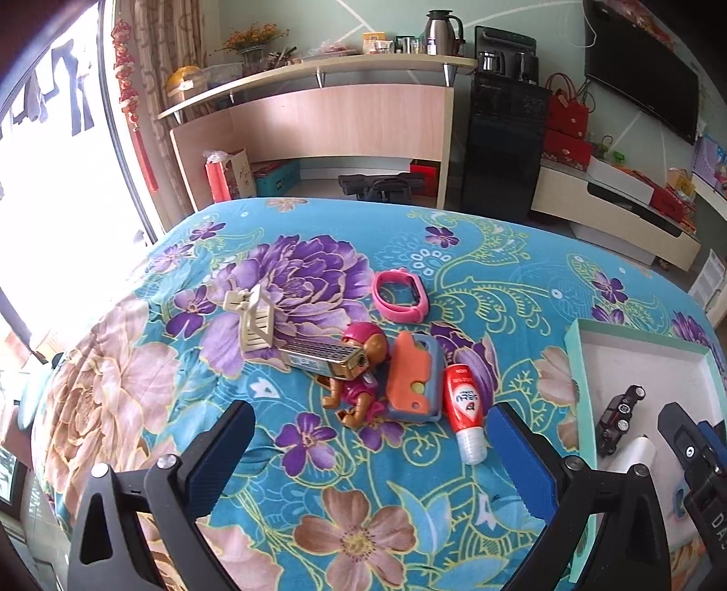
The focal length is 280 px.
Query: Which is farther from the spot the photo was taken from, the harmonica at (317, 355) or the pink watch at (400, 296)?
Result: the pink watch
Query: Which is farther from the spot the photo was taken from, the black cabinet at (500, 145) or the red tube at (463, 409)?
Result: the black cabinet
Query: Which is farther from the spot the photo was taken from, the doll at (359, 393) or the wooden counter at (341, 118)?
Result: the wooden counter
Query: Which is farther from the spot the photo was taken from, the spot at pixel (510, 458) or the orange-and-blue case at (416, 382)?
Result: the orange-and-blue case at (416, 382)
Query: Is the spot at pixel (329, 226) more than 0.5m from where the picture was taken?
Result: no
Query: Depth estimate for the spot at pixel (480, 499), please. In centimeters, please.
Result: 14.7cm
